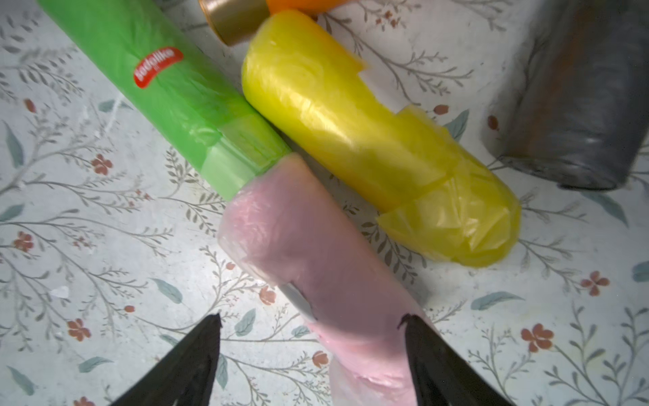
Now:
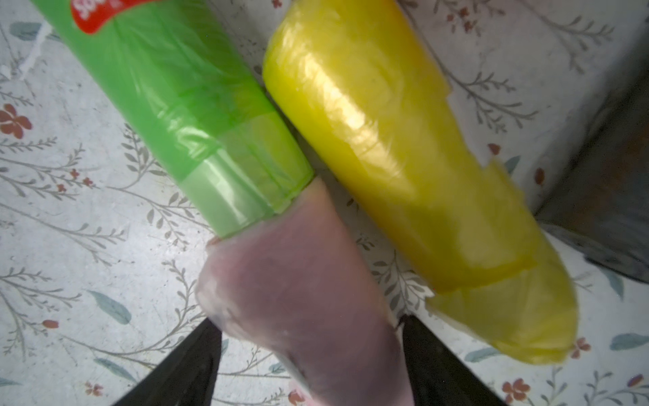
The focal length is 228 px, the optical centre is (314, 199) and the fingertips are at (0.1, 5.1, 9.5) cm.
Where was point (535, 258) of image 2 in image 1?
[455, 172]
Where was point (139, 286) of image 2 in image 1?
[185, 270]
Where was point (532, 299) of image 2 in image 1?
[462, 206]
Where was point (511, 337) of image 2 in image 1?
[456, 243]
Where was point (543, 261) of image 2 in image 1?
[464, 174]
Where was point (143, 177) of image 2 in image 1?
[181, 186]
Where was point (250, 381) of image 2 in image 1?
[278, 346]
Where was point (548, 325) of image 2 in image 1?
[487, 228]
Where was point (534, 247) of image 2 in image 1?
[454, 164]
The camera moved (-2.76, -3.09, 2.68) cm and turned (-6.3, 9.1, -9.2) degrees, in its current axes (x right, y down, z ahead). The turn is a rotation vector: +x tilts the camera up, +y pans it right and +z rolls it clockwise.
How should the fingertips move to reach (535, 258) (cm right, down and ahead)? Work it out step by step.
In image 1: (455, 172)
Lens distortion: small
With the camera's turn undone = (455, 172) rotated by (6.3, -9.1, 9.2) degrees = (415, 168)
Parallax in x = 415 − 535 = -120 px
Pixels from centre = 415 − 314 = 101 px
Depth = (focal length × move right − pixels from centre × move ahead) / parallax = (228 × (-2.76) − 101 × 2.68) / (-120) = (-629.28 − 270.68) / (-120) = -899.96 / (-120) = 7.5 cm
Right of the camera = (x − centre x) × depth / focal length = (535 − 314) × 7.5 / 228 = 7.3 cm
Down from the camera = (y − centre y) × depth / focal length = (258 − 199) × 7.5 / 228 = 1.9 cm
From the fingertips = (right, down, depth) − fingertips = (7.3, 1.9, 7.5) − (0.1, 5.1, 9.5) = (7.2, -3.2, -2.0) cm
Would closing now pinch that exact spot? no
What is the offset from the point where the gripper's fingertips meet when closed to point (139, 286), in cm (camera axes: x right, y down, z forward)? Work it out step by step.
In image 1: (185, 270)
Lens distortion: small
With the camera's turn undone = (185, 270) rotated by (6.3, -9.1, 9.2) degrees = (127, 224)
Parallax in y = 224 − 286 = -62 px
Pixels from centre = 224 − 199 = 25 px
Depth = (focal length × move down − pixels from centre × move ahead) / parallax = (228 × (-3.09) − 25 × 2.68) / (-62) = (-704.52 − 67) / (-62) = -771.52 / (-62) = 12.4 cm
Right of the camera ≈ -9.5 cm
Down from the camera ≈ 4.5 cm
From the fingertips = (right, down, depth) − fingertips = (-9.5, 4.5, 12.4) − (0.1, 5.1, 9.5) = (-9.6, -0.6, 2.9) cm
Would closing now pinch that exact spot? no
